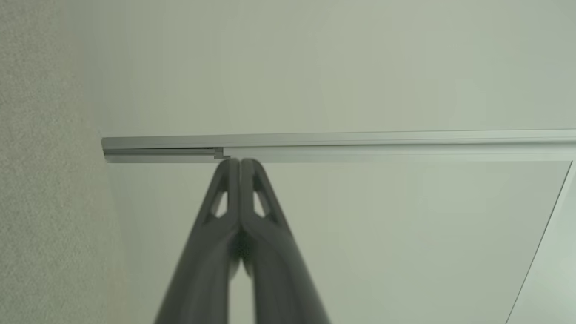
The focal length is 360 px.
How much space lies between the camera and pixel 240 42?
2.120ft

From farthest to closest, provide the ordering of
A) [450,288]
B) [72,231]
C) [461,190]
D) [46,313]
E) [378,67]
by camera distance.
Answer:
1. [450,288]
2. [461,190]
3. [378,67]
4. [72,231]
5. [46,313]

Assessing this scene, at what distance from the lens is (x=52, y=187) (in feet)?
0.909

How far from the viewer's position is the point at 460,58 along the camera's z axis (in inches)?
27.54

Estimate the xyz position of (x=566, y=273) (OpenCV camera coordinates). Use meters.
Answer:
(0.697, 0.280, 0.977)

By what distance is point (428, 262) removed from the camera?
946mm

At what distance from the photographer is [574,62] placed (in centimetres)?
72.6

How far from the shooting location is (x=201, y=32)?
2.069 ft

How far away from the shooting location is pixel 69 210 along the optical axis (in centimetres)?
30.5

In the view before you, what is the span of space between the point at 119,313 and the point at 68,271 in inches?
6.22

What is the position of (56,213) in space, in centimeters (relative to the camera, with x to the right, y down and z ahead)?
(-19.2, 4.4, 28.3)

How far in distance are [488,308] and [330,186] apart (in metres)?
0.580

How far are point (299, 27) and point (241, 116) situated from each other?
0.660ft

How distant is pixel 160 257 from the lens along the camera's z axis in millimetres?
864

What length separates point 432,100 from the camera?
2.421 ft

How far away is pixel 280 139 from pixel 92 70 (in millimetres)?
389

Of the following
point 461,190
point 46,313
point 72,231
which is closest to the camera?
point 46,313

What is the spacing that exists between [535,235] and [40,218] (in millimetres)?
1035

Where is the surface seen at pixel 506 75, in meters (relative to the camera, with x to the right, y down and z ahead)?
(0.415, -0.167, 0.725)

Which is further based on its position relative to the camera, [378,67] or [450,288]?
[450,288]

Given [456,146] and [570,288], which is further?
[570,288]

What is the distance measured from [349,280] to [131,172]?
0.597 metres

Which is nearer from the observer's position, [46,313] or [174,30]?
[46,313]
